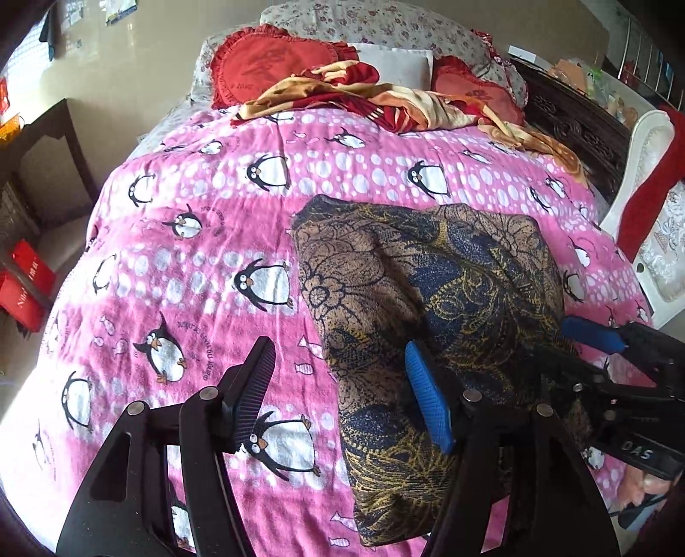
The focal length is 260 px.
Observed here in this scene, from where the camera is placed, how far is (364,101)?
32.2 centimetres

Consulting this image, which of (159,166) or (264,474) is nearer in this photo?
(264,474)

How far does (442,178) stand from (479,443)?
27.1 cm

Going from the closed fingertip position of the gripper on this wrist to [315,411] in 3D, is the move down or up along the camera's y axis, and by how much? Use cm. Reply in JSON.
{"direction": "down", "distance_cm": 5.9}

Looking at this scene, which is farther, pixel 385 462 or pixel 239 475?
pixel 239 475

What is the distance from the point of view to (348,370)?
0.439 feet

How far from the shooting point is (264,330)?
0.642 feet

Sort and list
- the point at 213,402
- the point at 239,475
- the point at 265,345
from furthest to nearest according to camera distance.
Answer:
the point at 239,475 → the point at 265,345 → the point at 213,402

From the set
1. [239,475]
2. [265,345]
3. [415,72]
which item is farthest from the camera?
[415,72]

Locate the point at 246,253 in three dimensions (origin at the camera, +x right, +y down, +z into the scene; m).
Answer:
(-0.082, -0.024, 0.224)

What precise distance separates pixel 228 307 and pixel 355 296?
0.109 meters

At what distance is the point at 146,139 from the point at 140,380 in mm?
661

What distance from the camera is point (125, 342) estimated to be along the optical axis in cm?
16.0

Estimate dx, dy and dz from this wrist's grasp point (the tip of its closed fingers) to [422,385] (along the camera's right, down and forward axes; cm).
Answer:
(3.2, 0.5, -4.0)

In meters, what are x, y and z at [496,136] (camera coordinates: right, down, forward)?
(0.292, -0.267, 0.371)

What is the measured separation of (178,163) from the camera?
0.846 feet

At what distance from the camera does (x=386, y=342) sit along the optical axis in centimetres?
14.0

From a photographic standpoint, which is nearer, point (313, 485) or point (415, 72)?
point (313, 485)

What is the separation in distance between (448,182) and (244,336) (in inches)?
10.01

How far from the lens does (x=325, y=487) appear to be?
0.140 metres

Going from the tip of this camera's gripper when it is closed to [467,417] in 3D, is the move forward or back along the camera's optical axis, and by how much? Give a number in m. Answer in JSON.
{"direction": "back", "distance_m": 0.063}

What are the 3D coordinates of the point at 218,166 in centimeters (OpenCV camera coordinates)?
(-13.5, -12.9, 25.5)

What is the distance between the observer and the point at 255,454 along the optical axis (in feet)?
0.488

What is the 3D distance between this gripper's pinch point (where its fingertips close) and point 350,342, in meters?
0.012

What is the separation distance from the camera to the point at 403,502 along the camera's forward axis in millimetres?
103

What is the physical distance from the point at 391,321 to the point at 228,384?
3.85 inches

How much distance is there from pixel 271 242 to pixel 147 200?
16.8 centimetres
